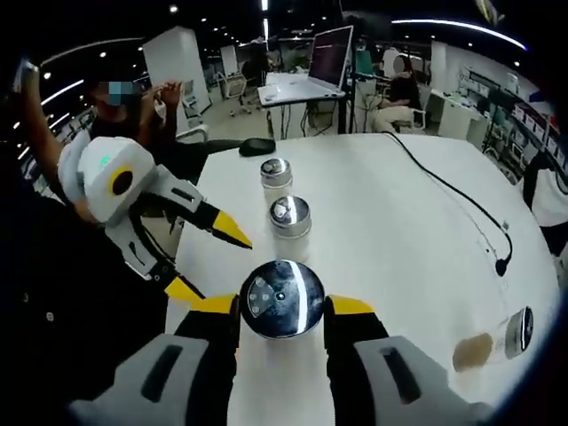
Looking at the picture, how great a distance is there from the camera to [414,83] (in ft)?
4.21

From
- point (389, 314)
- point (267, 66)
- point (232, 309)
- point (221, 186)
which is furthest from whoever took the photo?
point (267, 66)

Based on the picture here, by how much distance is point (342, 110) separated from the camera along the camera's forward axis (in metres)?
0.67

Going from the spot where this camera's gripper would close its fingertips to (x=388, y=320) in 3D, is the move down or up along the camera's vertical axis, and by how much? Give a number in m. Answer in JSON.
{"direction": "down", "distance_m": 0.080}

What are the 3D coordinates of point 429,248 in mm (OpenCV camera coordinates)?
(247, 59, 234)

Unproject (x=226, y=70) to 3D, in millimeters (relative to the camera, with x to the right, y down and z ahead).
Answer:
(-1500, -3943, 3929)

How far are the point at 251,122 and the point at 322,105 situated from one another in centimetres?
123.9

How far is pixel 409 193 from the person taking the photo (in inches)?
12.74

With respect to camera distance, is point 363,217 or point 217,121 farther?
point 217,121

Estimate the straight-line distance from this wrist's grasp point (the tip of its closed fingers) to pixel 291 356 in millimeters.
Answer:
115

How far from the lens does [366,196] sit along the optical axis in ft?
1.08

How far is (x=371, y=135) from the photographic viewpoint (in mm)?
520

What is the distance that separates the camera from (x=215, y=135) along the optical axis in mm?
2710

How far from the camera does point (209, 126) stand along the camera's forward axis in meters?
3.09

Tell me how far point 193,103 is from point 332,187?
13.875 ft

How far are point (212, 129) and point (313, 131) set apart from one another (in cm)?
185.5

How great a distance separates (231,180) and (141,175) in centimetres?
28.7

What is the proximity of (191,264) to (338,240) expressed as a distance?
0.23 meters

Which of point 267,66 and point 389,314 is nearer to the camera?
point 389,314

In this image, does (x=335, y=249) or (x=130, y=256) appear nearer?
(x=130, y=256)

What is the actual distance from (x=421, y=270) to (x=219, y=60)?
5991 millimetres

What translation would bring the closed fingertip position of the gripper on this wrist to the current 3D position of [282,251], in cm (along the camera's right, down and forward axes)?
(-0.9, -0.7, 10.3)

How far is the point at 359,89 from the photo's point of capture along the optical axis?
152.1 centimetres

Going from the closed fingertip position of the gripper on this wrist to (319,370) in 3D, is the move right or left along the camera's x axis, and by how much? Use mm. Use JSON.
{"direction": "right", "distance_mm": 32}

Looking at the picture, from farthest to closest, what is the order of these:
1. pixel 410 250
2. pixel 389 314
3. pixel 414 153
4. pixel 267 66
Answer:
pixel 267 66, pixel 414 153, pixel 410 250, pixel 389 314

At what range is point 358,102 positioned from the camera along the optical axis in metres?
1.61

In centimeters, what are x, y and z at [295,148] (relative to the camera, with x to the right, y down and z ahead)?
(4.0, -17.2, 48.0)
